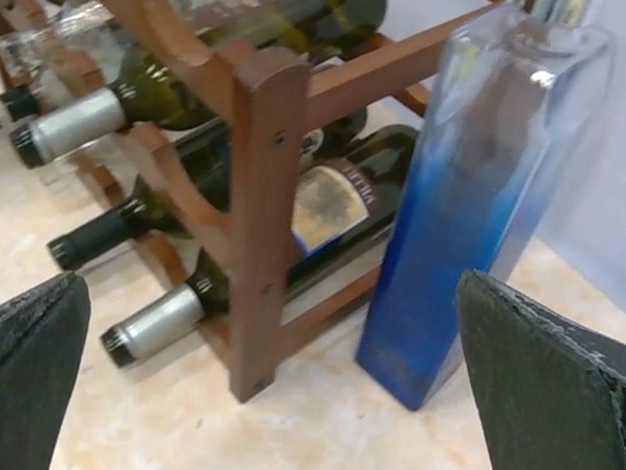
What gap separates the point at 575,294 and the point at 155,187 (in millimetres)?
360

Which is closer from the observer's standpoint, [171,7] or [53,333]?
[53,333]

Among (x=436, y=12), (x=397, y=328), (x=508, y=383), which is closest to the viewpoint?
(x=508, y=383)

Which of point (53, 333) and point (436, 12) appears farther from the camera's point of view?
point (436, 12)

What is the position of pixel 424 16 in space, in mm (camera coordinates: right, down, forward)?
(110, -217, 603)

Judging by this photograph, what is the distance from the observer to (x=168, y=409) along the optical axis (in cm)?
42.4

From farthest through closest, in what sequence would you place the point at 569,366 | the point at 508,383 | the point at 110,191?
the point at 110,191 > the point at 508,383 > the point at 569,366

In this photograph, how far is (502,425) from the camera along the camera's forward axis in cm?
12.3

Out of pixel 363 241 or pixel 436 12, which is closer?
pixel 363 241

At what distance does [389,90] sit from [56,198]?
0.358 metres

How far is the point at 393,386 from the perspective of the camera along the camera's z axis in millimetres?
441

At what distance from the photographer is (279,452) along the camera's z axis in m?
0.414

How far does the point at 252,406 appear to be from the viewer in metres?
0.433

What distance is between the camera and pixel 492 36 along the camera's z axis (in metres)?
0.254

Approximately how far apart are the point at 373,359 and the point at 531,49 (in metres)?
0.256

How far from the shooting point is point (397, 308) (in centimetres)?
38.8

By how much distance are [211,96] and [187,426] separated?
24.0 centimetres

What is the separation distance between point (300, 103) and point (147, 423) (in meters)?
0.264

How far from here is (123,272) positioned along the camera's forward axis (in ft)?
1.619

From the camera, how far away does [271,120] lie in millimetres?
252

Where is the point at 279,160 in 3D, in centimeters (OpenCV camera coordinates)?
(-1.5, -3.4, 27.4)

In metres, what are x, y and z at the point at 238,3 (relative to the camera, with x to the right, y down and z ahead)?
(-0.052, -0.160, 0.417)

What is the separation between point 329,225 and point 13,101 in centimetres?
33.0
